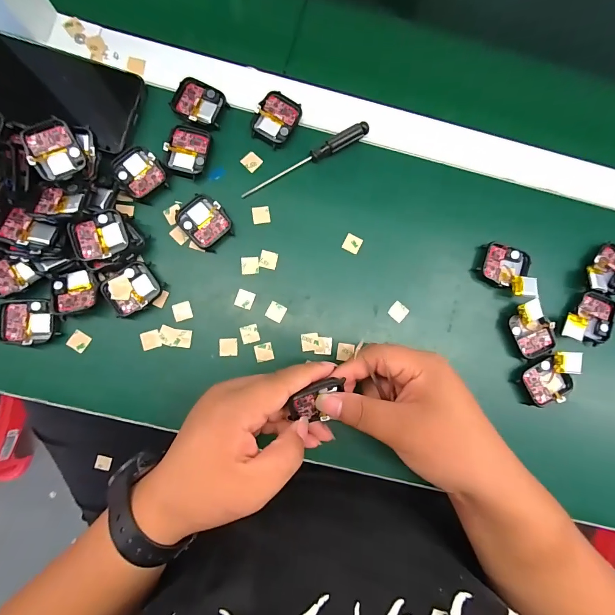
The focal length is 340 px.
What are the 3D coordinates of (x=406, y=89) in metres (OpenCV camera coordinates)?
(0.163, -0.361, 0.570)

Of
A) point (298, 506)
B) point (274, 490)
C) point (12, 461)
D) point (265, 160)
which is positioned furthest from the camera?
point (12, 461)

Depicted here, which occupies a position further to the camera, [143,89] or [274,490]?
[143,89]

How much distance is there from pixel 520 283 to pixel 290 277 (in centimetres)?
20.8

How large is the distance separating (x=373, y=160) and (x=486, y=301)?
0.564 ft

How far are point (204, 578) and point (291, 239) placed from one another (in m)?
0.268

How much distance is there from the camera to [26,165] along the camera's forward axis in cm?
27.4

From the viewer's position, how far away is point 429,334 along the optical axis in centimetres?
31.7

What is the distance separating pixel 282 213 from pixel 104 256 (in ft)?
0.504

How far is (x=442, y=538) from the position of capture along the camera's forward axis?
0.920 ft

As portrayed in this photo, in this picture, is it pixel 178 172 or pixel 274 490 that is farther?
pixel 178 172

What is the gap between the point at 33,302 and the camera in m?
0.288

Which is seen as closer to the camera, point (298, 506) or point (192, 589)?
point (192, 589)

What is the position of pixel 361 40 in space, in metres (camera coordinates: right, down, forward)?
(0.085, -0.420, 0.540)

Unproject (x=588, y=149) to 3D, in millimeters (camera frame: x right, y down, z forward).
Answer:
(363, -204, 443)

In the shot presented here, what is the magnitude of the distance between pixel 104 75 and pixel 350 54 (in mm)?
385

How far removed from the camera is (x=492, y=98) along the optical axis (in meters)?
0.516

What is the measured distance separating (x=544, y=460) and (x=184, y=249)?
0.653m

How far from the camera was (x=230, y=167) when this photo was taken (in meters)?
0.315

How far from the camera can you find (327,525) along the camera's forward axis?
0.274 m

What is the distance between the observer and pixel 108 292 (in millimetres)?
295

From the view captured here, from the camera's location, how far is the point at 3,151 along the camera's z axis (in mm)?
260

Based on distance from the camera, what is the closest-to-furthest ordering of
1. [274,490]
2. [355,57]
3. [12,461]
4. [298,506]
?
1. [274,490]
2. [298,506]
3. [355,57]
4. [12,461]
